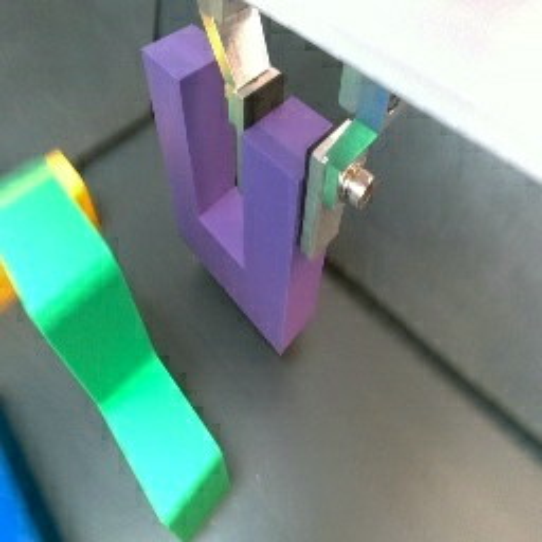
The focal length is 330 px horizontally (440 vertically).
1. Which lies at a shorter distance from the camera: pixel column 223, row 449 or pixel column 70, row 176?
Pixel column 223, row 449, it seems.
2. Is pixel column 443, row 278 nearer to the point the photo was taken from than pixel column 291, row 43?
Yes.
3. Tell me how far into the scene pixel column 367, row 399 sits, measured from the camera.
Estimated at 7.9 inches.
